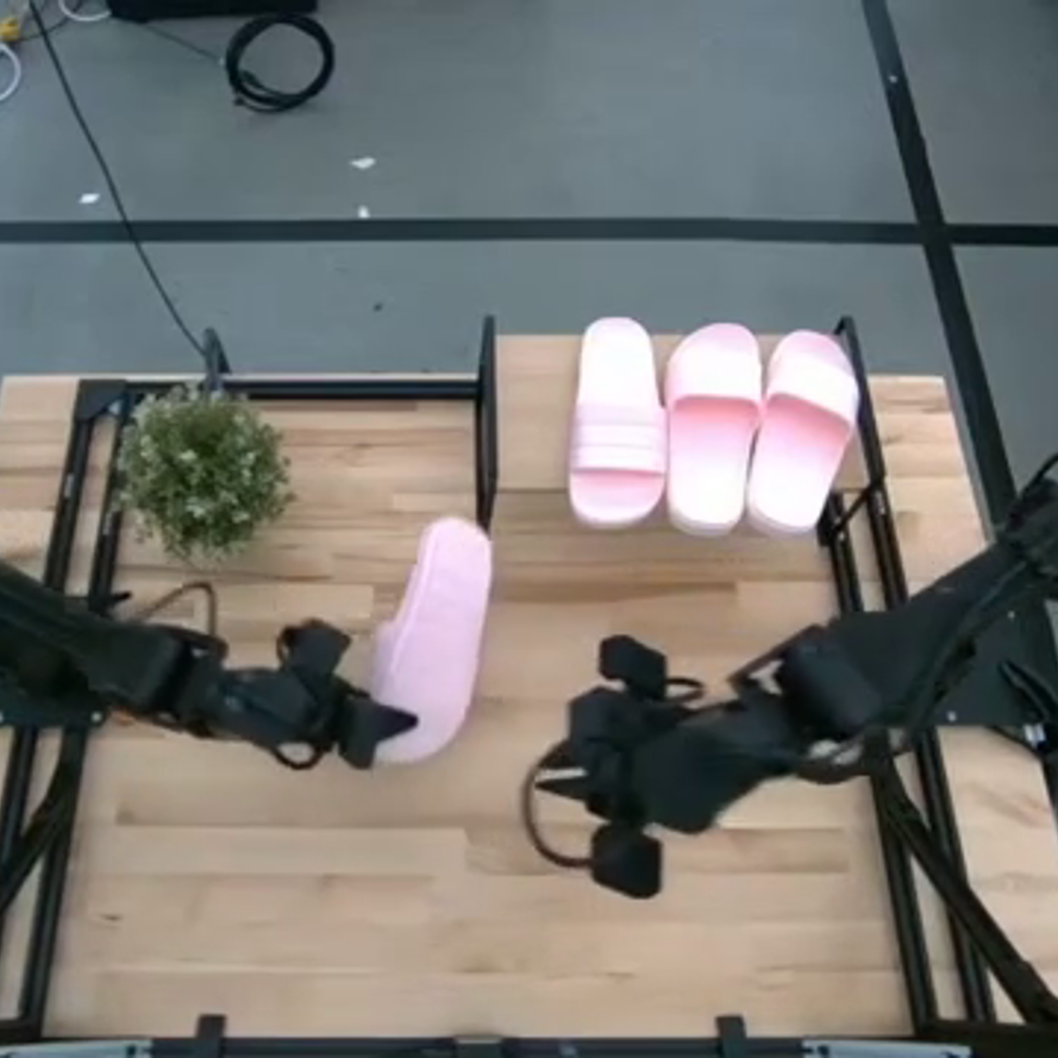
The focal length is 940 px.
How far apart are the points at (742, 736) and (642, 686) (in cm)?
16.7
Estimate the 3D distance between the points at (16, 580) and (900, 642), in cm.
62.1
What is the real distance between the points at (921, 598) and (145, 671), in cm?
57.6
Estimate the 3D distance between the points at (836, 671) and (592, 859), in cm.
20.7
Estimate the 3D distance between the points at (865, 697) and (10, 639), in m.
0.730
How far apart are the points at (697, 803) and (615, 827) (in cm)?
10.6
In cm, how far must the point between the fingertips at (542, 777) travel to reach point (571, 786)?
4.5
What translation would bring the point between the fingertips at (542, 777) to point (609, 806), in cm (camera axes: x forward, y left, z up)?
-7.2, -4.3, -0.2
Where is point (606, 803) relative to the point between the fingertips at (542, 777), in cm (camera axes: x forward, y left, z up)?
-7.4, -4.0, 0.1
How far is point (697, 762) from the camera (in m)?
0.550
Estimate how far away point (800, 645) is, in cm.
59.3
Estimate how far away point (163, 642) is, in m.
0.767
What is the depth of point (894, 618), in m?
0.594
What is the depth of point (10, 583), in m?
0.698
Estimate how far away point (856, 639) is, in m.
0.584
